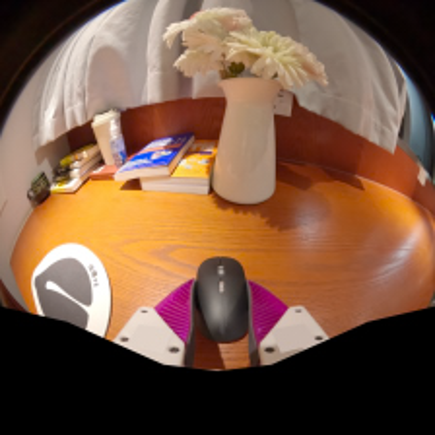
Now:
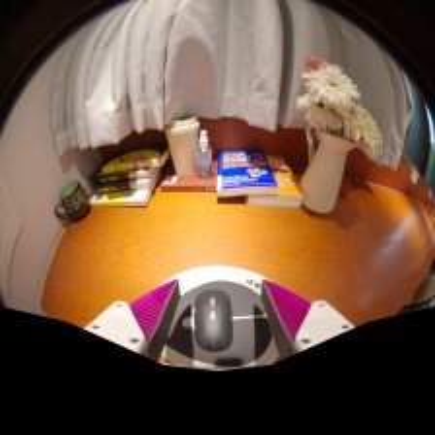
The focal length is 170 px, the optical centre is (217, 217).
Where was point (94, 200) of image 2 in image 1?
[52, 187]
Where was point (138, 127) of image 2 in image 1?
[68, 126]
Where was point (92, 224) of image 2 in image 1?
[45, 206]
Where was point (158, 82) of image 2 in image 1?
[78, 89]
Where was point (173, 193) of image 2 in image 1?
[97, 181]
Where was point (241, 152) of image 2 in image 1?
[168, 138]
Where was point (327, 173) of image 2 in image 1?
[234, 139]
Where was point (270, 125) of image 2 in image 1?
[156, 96]
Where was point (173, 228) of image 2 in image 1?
[78, 210]
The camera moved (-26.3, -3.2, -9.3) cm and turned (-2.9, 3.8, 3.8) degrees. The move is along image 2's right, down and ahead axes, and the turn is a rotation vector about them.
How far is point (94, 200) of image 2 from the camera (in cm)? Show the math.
Same point in image 1: (52, 187)
Lens distortion: too large to triangulate
Depth ≈ 42.3 cm
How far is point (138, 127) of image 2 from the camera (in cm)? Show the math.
Same point in image 1: (68, 126)
Lens distortion: too large to triangulate
Depth ≈ 30.7 cm
